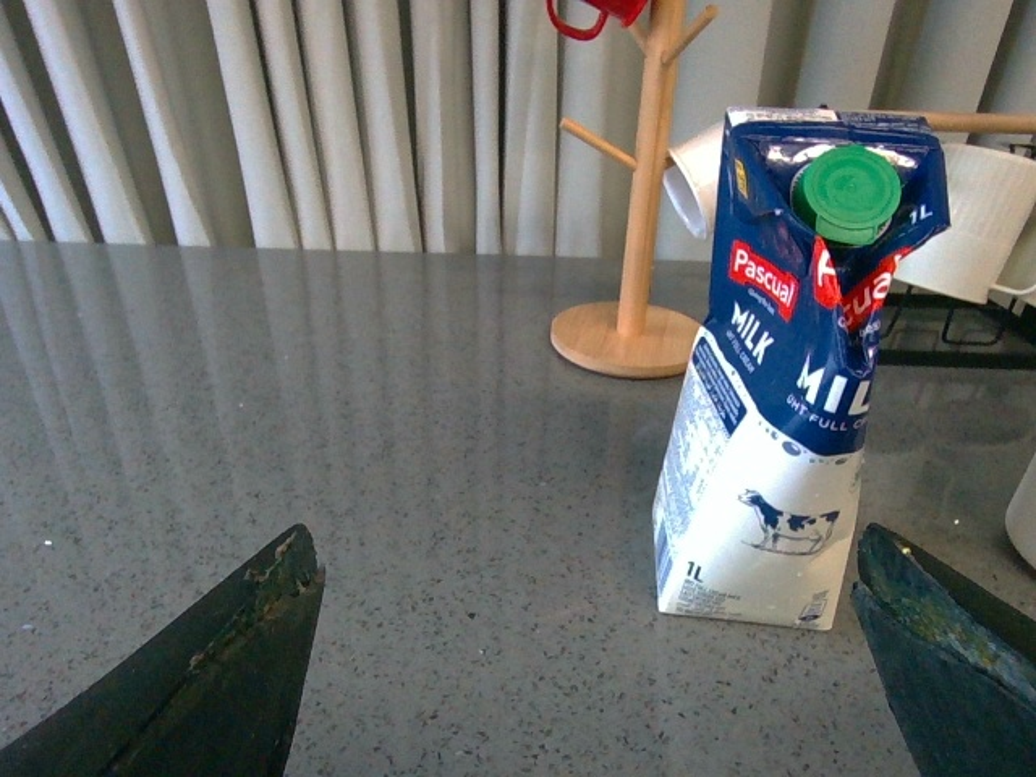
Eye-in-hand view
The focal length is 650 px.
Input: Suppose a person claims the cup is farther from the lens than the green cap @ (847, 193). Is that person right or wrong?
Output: right
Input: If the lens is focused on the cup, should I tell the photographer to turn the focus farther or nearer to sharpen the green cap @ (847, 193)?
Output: nearer
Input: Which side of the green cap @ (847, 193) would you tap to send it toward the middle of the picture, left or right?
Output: right
